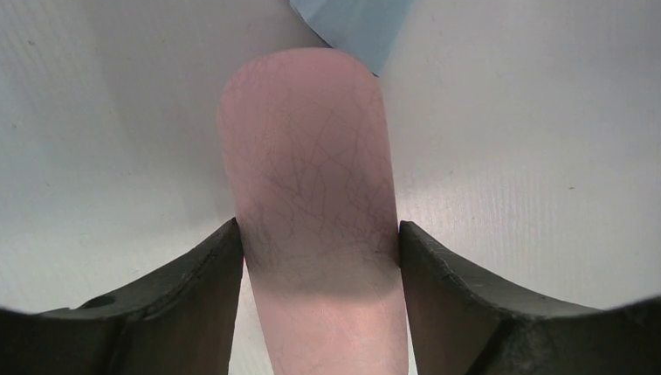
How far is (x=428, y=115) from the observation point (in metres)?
0.165

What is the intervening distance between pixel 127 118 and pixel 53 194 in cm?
4.5

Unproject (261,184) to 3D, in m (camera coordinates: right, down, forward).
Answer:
(-0.024, -0.001, 0.130)

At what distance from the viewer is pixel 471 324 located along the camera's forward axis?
0.075 m

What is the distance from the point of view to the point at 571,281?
204mm

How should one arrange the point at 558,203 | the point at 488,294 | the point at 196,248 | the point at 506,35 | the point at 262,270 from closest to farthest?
the point at 488,294 → the point at 196,248 → the point at 262,270 → the point at 506,35 → the point at 558,203

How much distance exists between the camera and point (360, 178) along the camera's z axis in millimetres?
131

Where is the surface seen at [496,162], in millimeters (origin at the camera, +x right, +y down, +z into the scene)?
(78, -12, 176)

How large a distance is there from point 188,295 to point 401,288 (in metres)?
0.086

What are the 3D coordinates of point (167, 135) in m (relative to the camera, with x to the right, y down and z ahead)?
(-0.067, -0.021, 0.152)

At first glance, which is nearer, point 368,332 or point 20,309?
point 368,332

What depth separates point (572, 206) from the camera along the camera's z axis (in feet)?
0.622

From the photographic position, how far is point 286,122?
0.411 feet

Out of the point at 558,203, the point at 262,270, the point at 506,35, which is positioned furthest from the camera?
the point at 558,203

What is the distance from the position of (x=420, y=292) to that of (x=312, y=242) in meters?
0.040

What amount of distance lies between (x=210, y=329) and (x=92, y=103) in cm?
10.4

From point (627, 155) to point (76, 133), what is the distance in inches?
9.87

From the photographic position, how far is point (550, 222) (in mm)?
191

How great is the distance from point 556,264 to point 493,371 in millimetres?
162

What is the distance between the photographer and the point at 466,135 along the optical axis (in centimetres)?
17.1

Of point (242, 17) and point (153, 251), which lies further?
point (153, 251)

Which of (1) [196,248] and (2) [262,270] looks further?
(2) [262,270]

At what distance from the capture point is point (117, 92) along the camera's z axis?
14.5 centimetres
